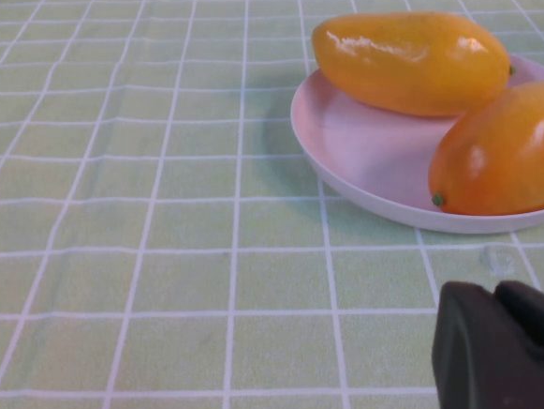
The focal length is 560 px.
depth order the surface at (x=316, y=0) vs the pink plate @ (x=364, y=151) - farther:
the surface at (x=316, y=0)
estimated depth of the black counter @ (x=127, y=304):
can't see any black counter
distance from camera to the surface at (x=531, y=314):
4 inches
